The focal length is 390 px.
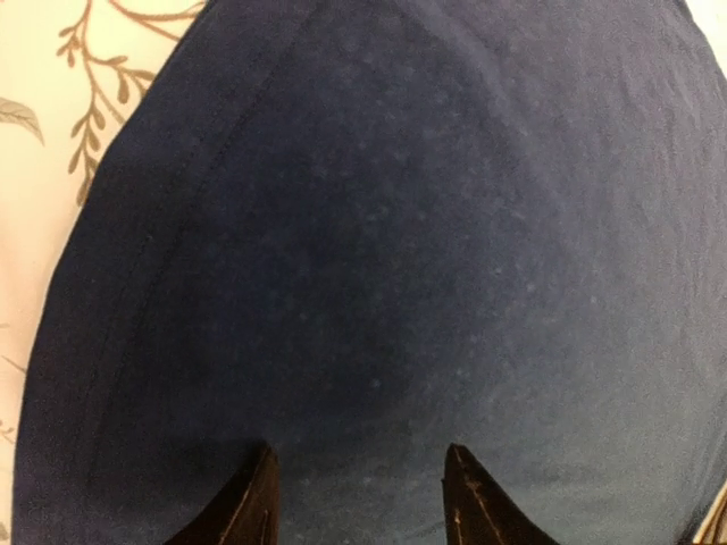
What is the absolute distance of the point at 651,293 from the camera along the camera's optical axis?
0.158 metres

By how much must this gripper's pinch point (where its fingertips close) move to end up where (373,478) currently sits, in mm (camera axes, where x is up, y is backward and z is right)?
(-13, -13, 4)

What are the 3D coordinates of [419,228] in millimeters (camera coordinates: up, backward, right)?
(11, -105, 16)

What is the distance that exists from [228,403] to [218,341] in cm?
1.7

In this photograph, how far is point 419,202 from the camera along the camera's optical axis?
0.105 meters

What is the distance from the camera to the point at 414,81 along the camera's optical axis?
0.341 ft

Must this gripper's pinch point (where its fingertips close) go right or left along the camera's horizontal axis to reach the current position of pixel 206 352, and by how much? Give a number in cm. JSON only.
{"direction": "left", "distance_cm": 3.8}

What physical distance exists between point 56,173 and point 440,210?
105 mm

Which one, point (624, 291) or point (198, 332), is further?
point (624, 291)

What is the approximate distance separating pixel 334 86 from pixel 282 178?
3.0 cm

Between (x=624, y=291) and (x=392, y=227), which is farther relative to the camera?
(x=624, y=291)

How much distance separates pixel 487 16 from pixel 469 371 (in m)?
0.123

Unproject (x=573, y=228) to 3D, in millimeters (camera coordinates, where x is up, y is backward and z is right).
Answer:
(15, -131, 80)

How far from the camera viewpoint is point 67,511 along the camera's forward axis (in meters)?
0.076

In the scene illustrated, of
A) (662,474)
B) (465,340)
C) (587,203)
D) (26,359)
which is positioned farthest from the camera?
(662,474)

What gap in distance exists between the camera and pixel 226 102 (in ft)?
0.286

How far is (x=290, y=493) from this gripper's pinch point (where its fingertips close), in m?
0.025

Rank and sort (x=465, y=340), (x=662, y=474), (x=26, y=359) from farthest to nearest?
(x=662, y=474) > (x=465, y=340) > (x=26, y=359)

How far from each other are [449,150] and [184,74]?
0.077m

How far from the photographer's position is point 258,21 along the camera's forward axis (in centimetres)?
8.8

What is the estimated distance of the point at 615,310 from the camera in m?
0.145

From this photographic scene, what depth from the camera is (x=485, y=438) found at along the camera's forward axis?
12.1cm

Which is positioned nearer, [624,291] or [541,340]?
[541,340]

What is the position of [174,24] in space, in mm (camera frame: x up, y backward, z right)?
(65, -81, -49)

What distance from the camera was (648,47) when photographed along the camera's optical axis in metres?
0.153

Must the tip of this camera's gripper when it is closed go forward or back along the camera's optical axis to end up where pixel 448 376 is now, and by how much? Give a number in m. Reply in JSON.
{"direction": "forward", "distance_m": 0.019}

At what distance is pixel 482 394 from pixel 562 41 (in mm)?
144
